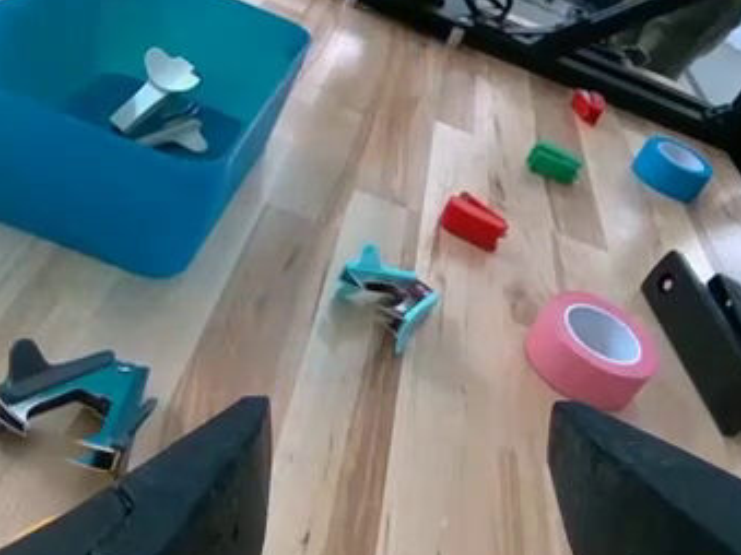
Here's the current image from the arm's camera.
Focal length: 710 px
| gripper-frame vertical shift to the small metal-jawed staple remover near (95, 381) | 4.7 centimetres down |
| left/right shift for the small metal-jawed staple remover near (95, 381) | 9.9 centimetres left |
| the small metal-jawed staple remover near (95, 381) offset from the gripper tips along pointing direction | 12.5 centimetres |
